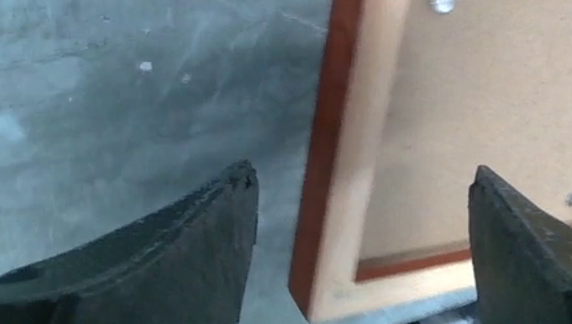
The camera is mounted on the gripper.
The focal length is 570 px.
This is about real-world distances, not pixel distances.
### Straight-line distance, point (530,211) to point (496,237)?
It comes to 0.8cm.

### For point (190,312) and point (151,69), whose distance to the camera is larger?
I think point (151,69).

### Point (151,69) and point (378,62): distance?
6.1cm or so.

